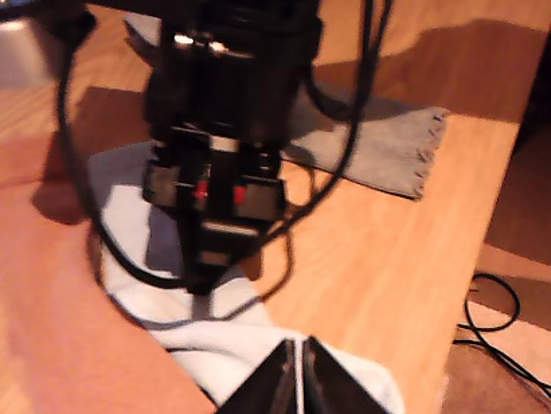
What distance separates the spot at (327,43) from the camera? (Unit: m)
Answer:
That's 0.477 m.
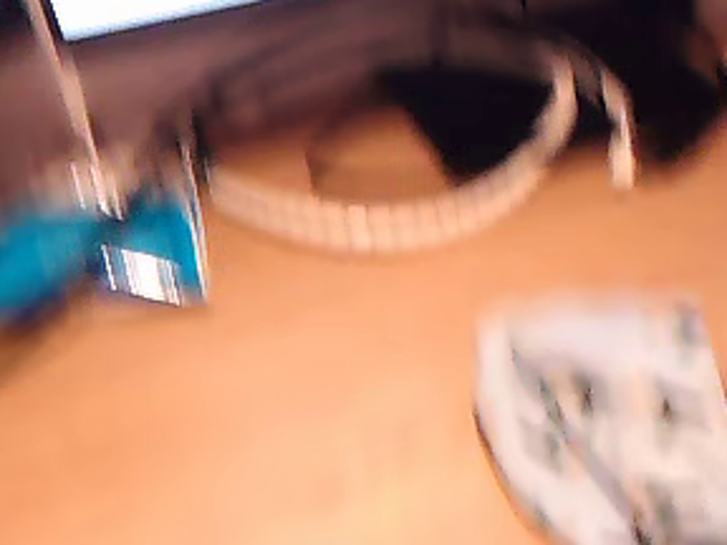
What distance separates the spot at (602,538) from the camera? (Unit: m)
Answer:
That's 0.411 m.
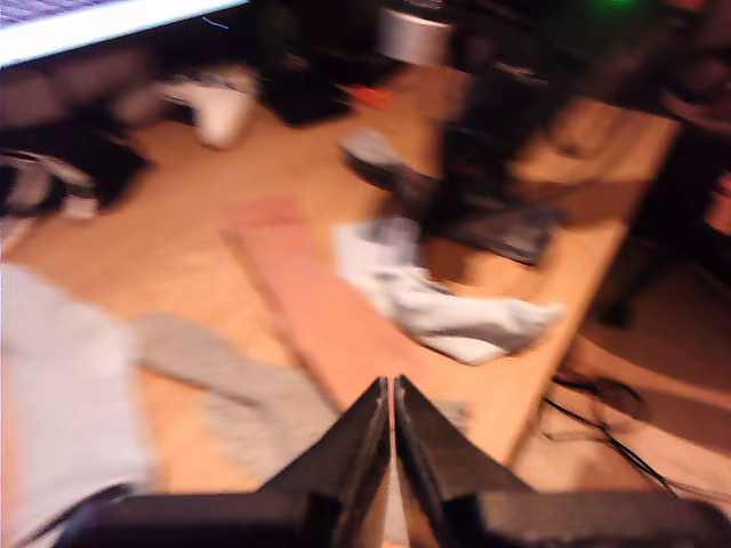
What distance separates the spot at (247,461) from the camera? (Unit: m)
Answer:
That's 0.291 m.
